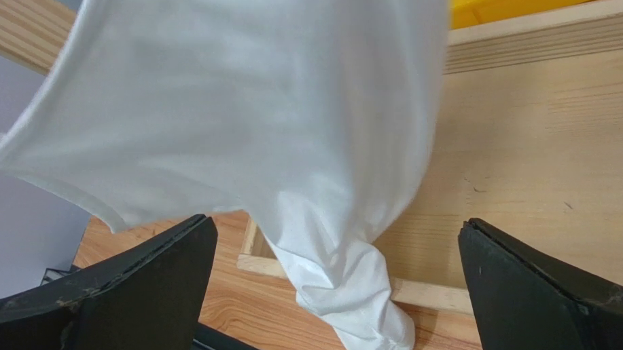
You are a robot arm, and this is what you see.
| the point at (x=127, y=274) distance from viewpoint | 9 cm |
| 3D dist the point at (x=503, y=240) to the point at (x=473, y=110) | 30 cm |
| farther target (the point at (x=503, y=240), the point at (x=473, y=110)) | the point at (x=473, y=110) |
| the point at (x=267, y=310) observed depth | 47 cm |
